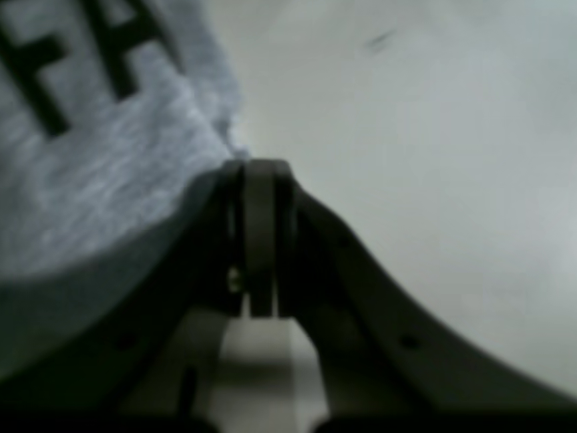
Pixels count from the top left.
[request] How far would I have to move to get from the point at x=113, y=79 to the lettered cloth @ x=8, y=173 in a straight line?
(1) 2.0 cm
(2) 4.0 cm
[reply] 2
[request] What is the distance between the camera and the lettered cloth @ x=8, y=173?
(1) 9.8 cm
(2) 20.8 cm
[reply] 1
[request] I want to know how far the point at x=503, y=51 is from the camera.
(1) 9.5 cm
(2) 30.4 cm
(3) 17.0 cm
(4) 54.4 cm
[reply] 1
